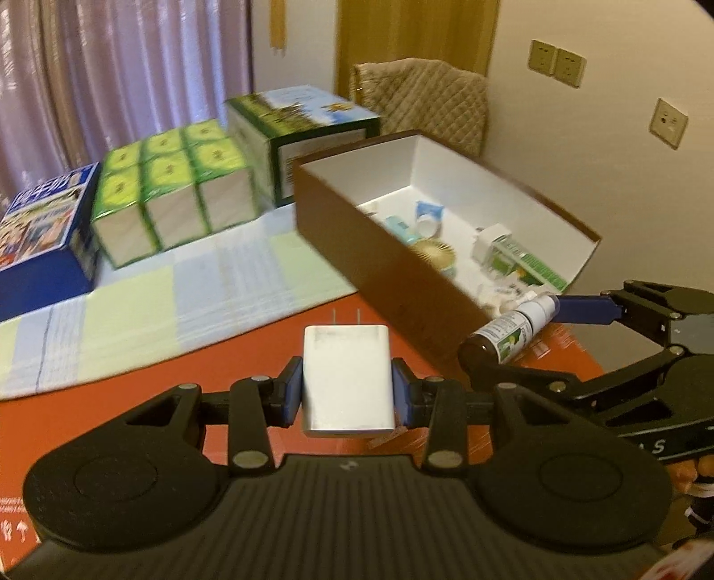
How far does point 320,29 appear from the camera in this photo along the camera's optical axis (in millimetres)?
611

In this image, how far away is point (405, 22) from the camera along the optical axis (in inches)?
23.34

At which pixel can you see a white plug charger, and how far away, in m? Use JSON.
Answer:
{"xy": [347, 379], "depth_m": 0.131}

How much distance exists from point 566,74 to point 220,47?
1.298 m

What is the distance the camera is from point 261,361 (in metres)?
0.338

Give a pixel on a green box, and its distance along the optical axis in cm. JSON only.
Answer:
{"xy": [304, 130], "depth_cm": 45.4}

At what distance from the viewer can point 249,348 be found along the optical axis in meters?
0.348

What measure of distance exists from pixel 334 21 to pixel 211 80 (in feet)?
2.855

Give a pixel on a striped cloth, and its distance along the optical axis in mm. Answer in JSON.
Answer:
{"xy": [156, 304], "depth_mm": 376}

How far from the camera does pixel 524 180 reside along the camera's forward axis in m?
0.849

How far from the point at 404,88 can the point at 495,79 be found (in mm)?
361

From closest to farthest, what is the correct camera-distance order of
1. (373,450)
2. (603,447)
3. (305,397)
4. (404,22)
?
(603,447)
(305,397)
(373,450)
(404,22)

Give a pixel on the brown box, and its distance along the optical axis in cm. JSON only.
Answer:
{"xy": [379, 250], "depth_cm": 32.5}

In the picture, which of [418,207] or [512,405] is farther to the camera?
[418,207]

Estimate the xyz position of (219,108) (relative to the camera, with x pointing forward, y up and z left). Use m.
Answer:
(1.267, 0.786, 0.578)

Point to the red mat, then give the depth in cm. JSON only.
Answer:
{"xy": [277, 348], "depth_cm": 35.0}

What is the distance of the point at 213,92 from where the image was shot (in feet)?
3.936

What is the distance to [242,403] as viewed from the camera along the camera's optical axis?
0.277 ft

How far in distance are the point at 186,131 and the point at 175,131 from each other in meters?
0.029

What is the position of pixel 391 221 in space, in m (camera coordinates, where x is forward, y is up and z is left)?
(0.460, 0.087, -0.060)

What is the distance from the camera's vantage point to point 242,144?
0.534 meters

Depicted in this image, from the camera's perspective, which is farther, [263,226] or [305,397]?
[263,226]

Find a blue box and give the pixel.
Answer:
(40, 232)
